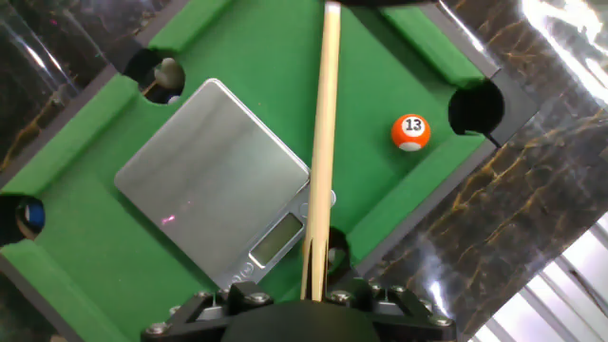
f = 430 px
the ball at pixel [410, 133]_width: 2.5 cm.
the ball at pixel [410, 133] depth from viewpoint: 28.9 cm.
